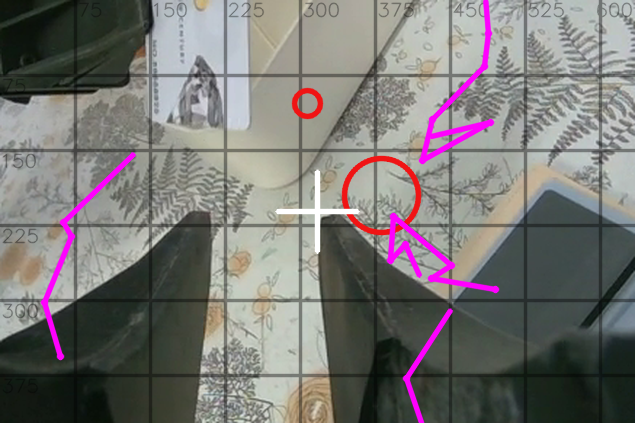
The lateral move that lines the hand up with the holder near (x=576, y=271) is 0.137m to the right.
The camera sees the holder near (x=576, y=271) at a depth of 0.277m.
